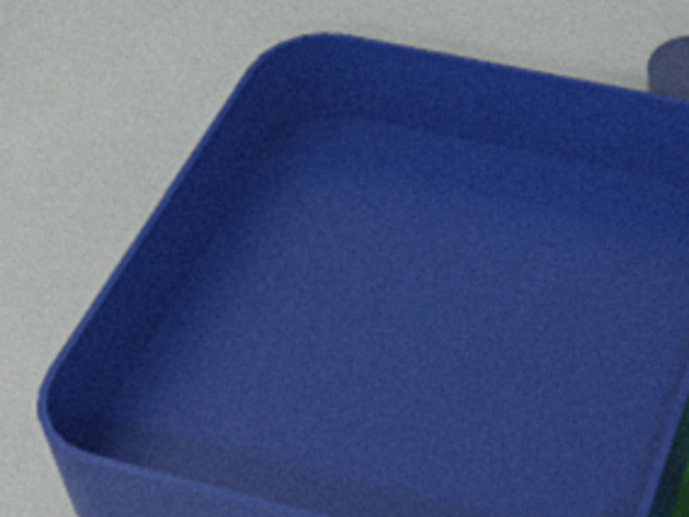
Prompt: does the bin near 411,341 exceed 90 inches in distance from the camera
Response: Nope

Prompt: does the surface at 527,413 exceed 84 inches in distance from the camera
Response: Nope

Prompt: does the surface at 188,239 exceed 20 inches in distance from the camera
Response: Yep

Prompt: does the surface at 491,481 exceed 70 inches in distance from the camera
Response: Nope

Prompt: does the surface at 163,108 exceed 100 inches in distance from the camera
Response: Nope

